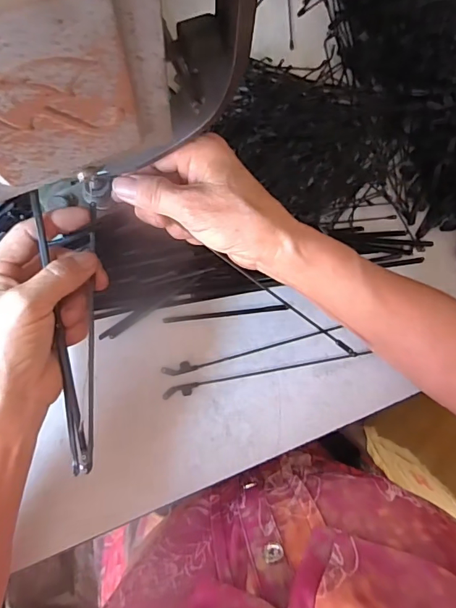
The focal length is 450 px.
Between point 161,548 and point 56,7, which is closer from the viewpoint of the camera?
point 56,7

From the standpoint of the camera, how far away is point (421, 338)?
11.19 inches

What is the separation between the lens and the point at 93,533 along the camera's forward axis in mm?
322

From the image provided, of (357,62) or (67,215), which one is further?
(357,62)

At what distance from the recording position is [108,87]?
0.156 metres

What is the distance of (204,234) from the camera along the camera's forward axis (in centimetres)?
27.0

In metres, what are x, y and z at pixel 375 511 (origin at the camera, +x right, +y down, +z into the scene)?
(0.088, 0.124, 0.266)

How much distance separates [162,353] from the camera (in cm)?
34.9

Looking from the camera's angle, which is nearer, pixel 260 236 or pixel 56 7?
pixel 56 7

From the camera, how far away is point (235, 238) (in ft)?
0.873

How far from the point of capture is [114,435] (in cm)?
33.9

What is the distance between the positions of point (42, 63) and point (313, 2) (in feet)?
1.138

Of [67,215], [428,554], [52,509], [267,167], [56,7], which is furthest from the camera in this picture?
[267,167]

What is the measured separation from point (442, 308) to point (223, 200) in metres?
0.157

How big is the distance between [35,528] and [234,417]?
162 millimetres

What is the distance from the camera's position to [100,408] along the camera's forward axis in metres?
0.341

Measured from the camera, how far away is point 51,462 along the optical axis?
0.337 meters

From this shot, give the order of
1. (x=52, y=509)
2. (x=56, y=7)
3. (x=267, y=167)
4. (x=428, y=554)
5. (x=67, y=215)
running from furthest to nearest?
(x=267, y=167), (x=52, y=509), (x=67, y=215), (x=428, y=554), (x=56, y=7)

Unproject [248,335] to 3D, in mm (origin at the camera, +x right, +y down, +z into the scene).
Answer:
(16, 25, 354)

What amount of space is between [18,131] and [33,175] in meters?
0.033

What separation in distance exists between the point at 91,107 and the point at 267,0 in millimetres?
306

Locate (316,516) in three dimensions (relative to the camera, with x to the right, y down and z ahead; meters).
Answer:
(0.055, 0.131, 0.275)

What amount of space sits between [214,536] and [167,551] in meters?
0.031
